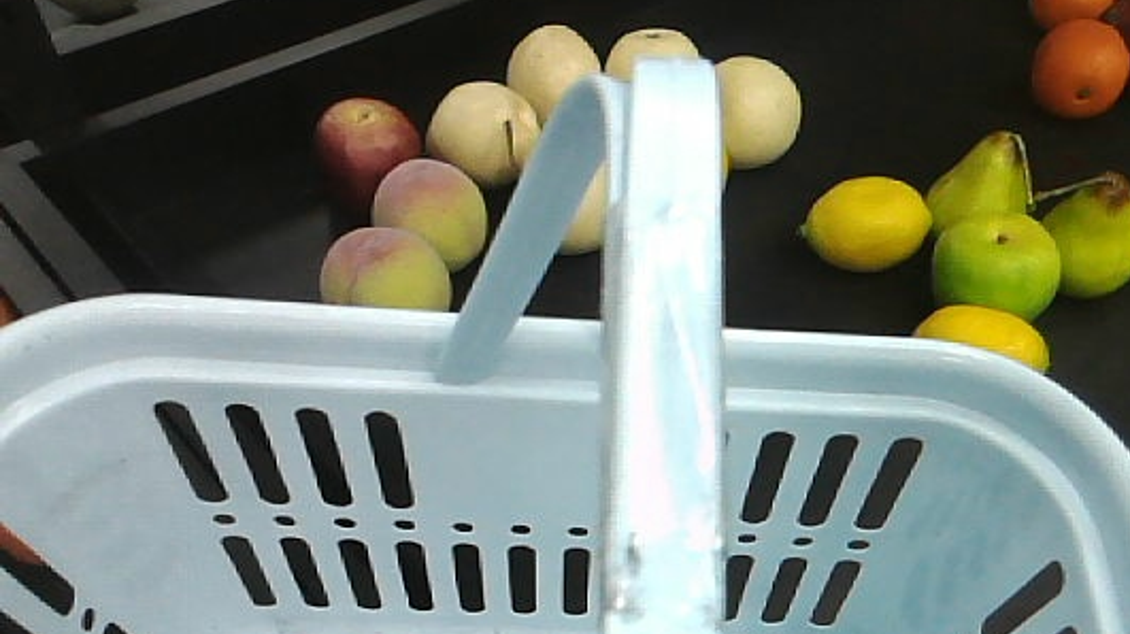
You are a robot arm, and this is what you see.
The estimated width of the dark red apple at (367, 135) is 7.3 cm.
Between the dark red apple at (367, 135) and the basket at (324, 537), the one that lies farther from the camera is the dark red apple.
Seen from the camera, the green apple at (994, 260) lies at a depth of 66.0 cm.
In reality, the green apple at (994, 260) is 7.9 cm wide.
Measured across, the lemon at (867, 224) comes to 8.7 cm.
